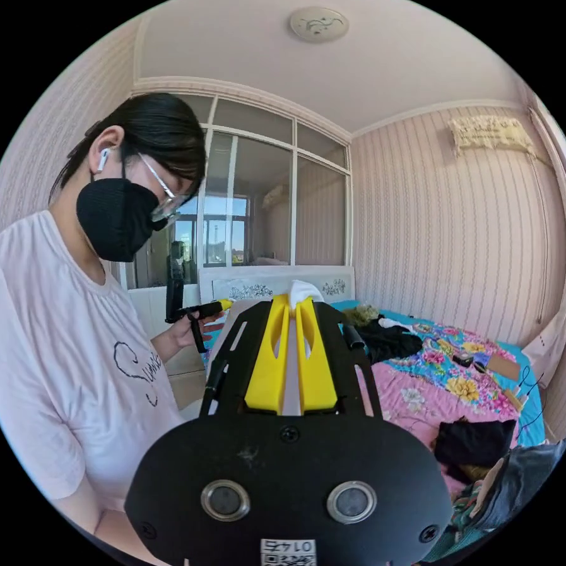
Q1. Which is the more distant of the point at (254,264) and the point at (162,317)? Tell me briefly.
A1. It's the point at (254,264).

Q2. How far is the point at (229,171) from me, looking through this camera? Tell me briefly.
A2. Approximately 1.22 meters.

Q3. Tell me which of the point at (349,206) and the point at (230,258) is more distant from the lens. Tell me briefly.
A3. That's the point at (349,206).

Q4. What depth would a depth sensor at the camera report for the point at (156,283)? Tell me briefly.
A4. Depth: 1.26 meters.

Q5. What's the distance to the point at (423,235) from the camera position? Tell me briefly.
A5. That's 1.30 meters.

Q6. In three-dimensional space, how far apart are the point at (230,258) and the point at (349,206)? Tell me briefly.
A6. About 1.50 meters, straight-line.

